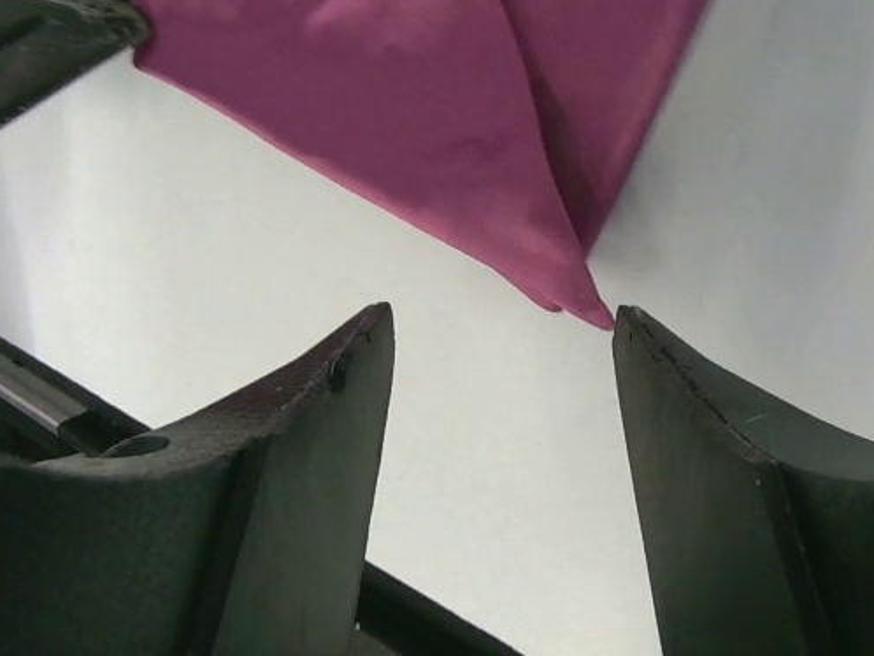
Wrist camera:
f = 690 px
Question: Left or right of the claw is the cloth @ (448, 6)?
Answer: left

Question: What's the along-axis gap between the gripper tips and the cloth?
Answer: about 0.109 metres

